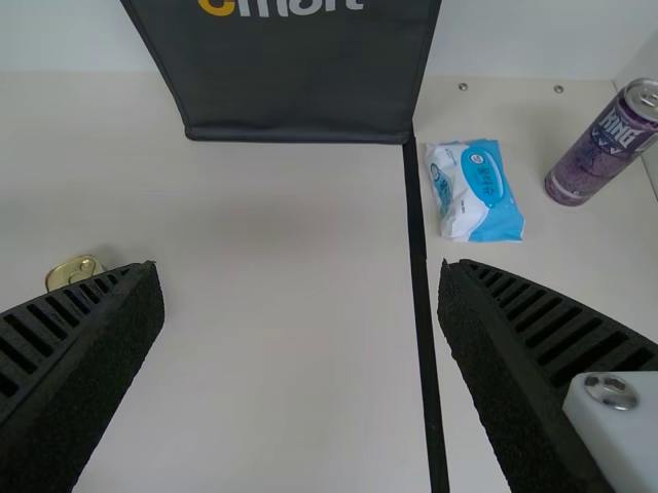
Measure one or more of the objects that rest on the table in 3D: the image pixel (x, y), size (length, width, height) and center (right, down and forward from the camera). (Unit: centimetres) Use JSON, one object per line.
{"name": "blue white wipes pack", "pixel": [476, 202], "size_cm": [12.7, 8.8, 5.6], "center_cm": [16.8, -6.4, 47.6]}

